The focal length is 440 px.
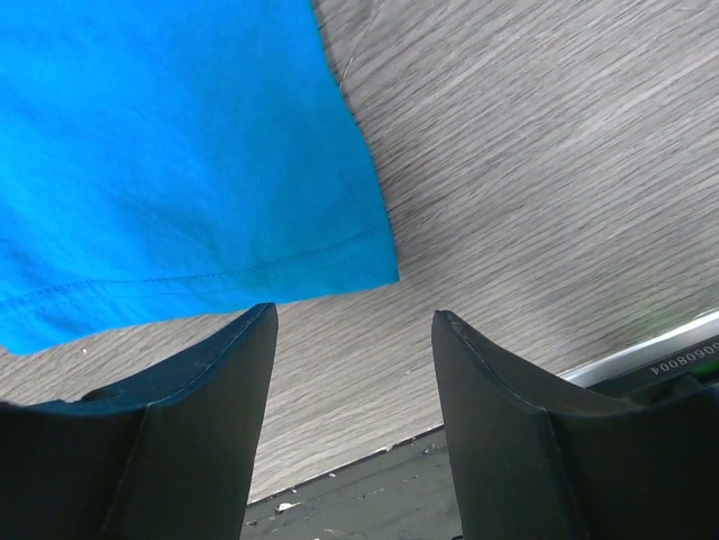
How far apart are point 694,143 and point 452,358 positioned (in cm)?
9.9

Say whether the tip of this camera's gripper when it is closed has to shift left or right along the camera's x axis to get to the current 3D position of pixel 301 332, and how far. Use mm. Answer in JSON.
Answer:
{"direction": "left", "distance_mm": 20}

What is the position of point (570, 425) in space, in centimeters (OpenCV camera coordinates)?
(2.6, 1.9, 5.4)

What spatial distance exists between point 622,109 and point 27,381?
0.842 feet

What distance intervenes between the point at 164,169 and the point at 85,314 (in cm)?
6.9

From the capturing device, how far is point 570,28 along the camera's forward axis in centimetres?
12.3

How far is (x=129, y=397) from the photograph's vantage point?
0.073 m

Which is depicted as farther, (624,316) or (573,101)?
(624,316)

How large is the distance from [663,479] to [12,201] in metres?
0.199

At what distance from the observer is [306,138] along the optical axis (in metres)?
0.140

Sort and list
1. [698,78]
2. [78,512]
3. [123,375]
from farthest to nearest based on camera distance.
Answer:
[123,375] > [698,78] > [78,512]

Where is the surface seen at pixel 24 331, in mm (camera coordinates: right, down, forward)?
(-131, 24, 169)

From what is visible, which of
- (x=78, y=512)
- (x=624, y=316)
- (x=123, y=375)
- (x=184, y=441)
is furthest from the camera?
(x=123, y=375)

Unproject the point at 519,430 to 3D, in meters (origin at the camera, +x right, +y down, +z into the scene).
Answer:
(0.025, 0.026, 0.070)

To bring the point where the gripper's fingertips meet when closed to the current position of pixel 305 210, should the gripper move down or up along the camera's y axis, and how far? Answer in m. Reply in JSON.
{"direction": "up", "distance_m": 0.038}

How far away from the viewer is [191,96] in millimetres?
137

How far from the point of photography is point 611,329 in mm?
160

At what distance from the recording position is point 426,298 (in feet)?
0.528

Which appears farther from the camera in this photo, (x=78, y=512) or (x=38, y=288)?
(x=38, y=288)

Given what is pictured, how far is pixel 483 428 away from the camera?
90mm

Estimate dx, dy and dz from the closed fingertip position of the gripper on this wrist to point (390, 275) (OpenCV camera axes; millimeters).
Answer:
(13, -16, 7)

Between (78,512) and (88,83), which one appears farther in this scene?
(88,83)

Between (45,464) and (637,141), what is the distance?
0.158 m

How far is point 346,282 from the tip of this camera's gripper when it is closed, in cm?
1.7

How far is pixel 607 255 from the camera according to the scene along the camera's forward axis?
0.487 feet

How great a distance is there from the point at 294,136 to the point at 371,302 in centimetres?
6.4

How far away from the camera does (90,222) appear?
0.157 meters
